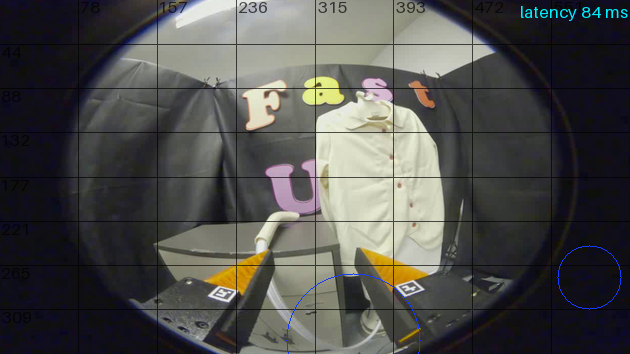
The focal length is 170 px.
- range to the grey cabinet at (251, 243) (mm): 374
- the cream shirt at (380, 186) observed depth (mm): 459
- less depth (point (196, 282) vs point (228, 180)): point (196, 282)
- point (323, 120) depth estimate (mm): 520
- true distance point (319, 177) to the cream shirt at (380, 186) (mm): 186
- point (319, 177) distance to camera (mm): 488
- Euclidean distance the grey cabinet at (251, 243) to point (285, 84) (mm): 957
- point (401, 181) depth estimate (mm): 464
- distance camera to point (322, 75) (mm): 852
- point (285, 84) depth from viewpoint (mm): 843
